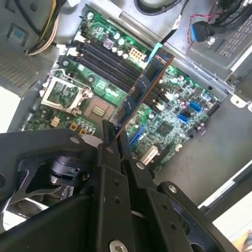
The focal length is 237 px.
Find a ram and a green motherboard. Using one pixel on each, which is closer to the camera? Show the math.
Ram: pixel (147, 86), depth ~ 14.0 cm
Green motherboard: pixel (176, 129), depth ~ 39.6 cm
Compare the depths: 14.0 < 39.6
Closer to the camera: ram
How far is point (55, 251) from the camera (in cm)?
6.2
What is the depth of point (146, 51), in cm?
33.2
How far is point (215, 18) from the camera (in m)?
0.306
